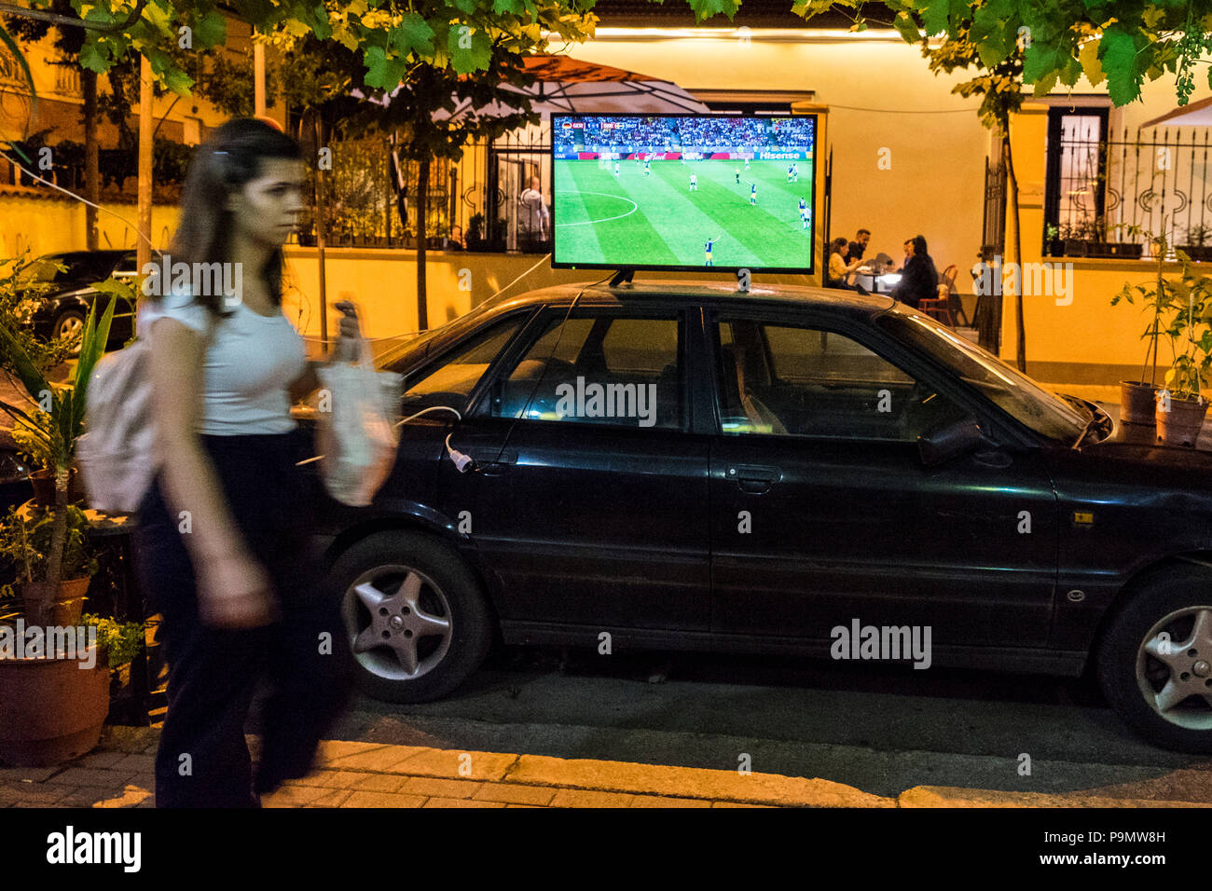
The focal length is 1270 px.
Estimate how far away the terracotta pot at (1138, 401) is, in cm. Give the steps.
Edge pixels: (1138, 381), (1138, 425)
Physical span ≈ 23.8 cm
Span in pixels = 425 - 381 = 44 px
Distance from the camera = focal length · physical span / span in pixels = 1270 · 23.8 / 44 = 687.0 cm
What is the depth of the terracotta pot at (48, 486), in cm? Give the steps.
Edge pixels: (30, 485), (84, 485)
Physical span ≈ 20.7 cm
Span in pixels = 84 - 30 = 54 px
Distance from the camera = focal length · physical span / span in pixels = 1270 · 20.7 / 54 = 486.8 cm
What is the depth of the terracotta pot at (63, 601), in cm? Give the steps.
Edge pixels: (22, 589), (88, 589)
Physical span ≈ 23.4 cm
Span in pixels = 88 - 22 = 66 px
Distance from the camera = focal length · physical span / span in pixels = 1270 · 23.4 / 66 = 450.3 cm
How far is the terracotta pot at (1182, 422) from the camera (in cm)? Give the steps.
Edge pixels: (1166, 391), (1166, 445)
Physical span ≈ 26.0 cm
Span in pixels = 445 - 391 = 54 px
Distance from the camera = focal length · physical span / span in pixels = 1270 · 26.0 / 54 = 611.5 cm
